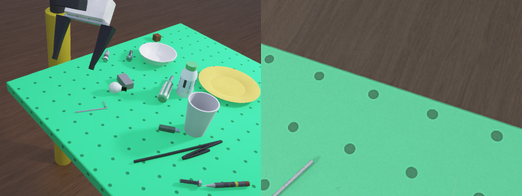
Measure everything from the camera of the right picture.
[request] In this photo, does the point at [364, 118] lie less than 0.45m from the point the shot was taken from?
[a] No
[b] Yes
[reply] [b]
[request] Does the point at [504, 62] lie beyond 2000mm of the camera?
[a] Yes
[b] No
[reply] [b]
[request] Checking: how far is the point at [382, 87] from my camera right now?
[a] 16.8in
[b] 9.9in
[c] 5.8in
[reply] [b]
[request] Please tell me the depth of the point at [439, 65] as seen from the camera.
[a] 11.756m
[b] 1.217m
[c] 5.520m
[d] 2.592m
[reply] [b]
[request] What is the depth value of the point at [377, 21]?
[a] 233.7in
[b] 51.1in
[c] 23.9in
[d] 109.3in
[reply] [b]
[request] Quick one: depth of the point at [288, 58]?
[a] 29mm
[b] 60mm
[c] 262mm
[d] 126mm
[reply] [c]
